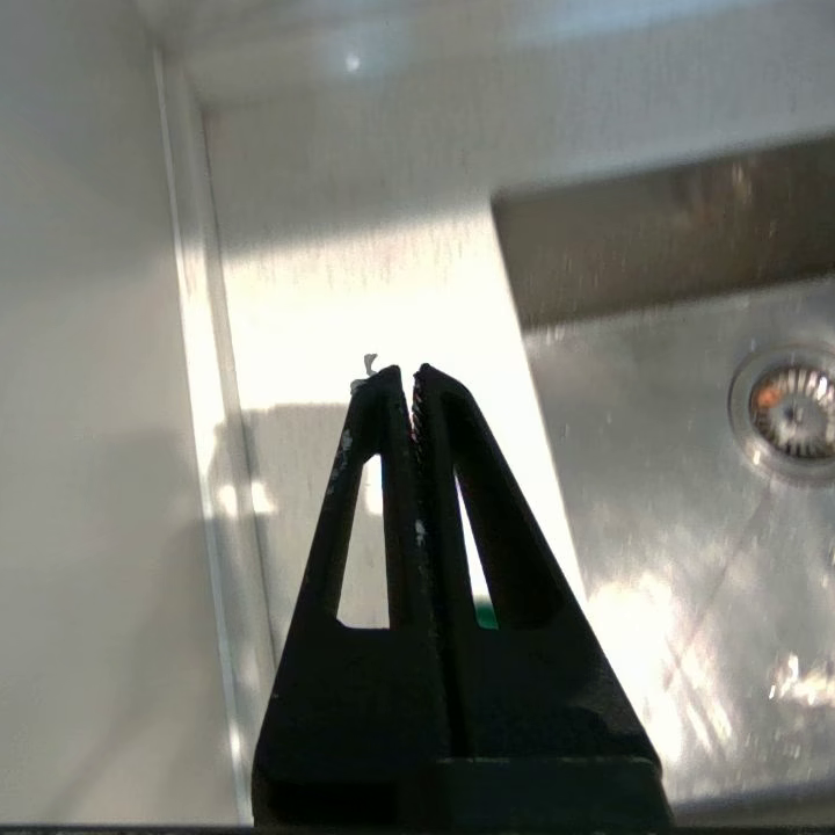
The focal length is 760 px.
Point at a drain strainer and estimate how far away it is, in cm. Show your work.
Location: (804, 401)
Opposite edges: (806, 346), (806, 480)
Size in pixels = 480 - 346 = 134 px
Actual size ≈ 10.5 cm
Depth = focal length × actual size / size in pixels = 760 × 10.5 / 134 = 59.6 cm
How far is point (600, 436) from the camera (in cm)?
59.8
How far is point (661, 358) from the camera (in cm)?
60.9
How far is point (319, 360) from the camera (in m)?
0.391
